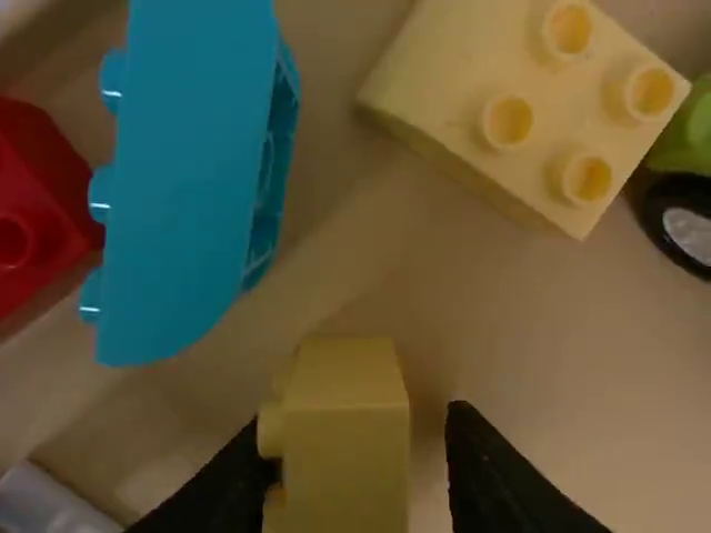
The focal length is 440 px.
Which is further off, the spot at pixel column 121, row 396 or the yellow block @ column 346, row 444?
the spot at pixel column 121, row 396

